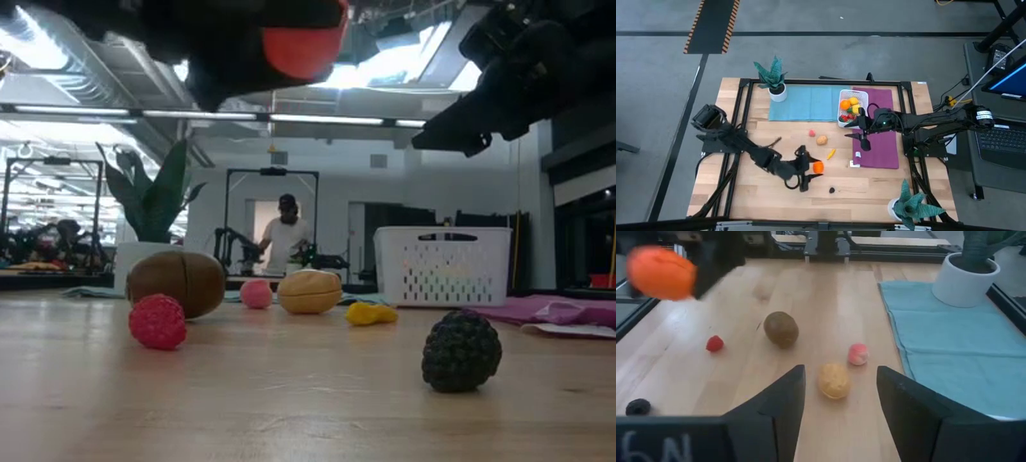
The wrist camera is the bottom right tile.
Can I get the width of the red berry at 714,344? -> 1.1 inches.
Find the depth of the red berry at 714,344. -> 13.1 inches.
